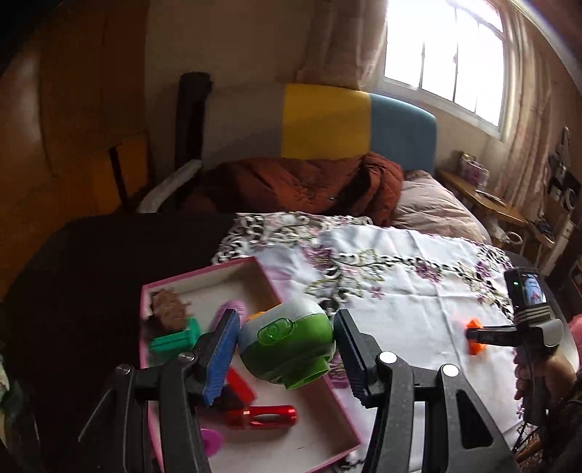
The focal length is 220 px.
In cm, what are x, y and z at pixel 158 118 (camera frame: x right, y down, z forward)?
(-77.9, -83.0, 102.2)

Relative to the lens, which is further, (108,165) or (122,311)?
(108,165)

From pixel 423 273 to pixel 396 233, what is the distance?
13.2cm

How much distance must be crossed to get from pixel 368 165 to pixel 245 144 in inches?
20.99

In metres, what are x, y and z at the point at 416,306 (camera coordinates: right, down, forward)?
(0.217, 0.087, 0.321)

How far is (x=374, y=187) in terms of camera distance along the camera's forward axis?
65.9 cm

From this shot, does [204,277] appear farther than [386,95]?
No

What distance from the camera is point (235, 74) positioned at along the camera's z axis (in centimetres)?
88.9

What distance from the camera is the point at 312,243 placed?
0.444 meters

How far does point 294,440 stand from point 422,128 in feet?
3.908

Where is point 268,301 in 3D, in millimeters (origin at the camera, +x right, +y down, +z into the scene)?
(-24, 68, 316)

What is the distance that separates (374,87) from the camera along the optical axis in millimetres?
925

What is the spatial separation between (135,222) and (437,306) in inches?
27.92

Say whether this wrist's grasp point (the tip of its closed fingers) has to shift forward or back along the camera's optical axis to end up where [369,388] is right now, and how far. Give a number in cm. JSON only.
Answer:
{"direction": "back", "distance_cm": 7.0}

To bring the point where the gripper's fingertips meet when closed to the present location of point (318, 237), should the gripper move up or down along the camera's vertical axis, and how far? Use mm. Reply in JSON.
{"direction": "up", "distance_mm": 71}

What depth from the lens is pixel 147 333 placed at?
24.7 cm

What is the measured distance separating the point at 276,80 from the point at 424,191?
914 millimetres

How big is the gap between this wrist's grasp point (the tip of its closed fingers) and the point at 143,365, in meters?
0.201

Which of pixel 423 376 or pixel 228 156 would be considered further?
pixel 228 156

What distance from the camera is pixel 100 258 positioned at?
0.378 meters

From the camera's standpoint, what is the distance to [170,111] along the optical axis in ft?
3.283

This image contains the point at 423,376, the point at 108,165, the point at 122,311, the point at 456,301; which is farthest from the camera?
the point at 108,165

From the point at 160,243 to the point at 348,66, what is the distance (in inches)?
41.39

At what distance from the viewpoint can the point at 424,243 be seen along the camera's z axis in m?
0.467

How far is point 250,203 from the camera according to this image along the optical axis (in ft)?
2.233

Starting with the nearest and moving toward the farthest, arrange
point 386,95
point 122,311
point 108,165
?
point 122,311 < point 108,165 < point 386,95

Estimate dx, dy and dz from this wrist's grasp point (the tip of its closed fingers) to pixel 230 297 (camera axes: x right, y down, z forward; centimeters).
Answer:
(-8.1, 2.9, 19.0)
